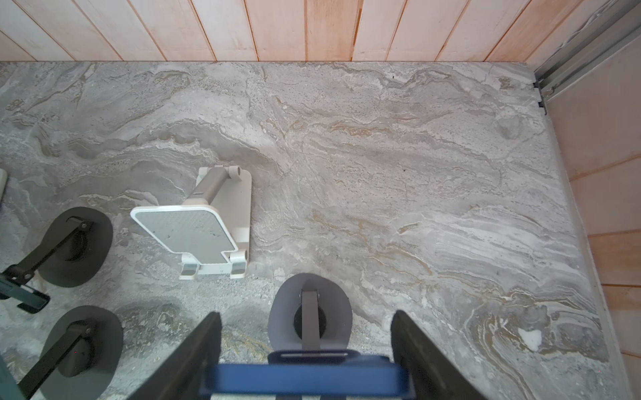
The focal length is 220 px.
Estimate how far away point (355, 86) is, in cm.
30.2
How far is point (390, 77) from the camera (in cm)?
30.4
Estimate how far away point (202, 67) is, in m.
0.319
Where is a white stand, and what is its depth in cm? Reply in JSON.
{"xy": [201, 229], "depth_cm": 18.2}
